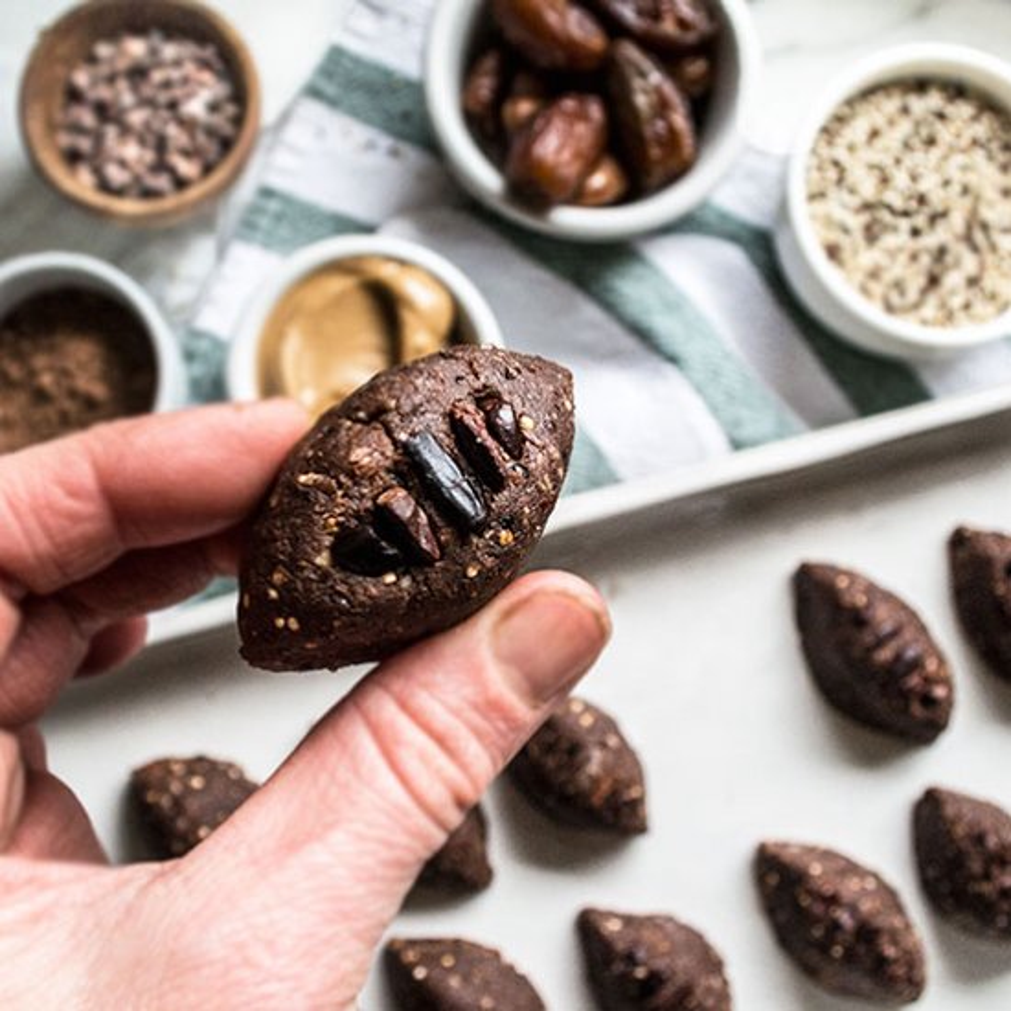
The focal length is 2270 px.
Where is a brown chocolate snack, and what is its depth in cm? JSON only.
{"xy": [397, 548], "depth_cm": 34.0}
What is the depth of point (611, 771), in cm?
45.4
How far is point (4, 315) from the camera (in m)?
0.48
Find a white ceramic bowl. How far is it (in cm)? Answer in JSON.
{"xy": [333, 254], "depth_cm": 46.6}
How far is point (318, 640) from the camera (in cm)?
34.6
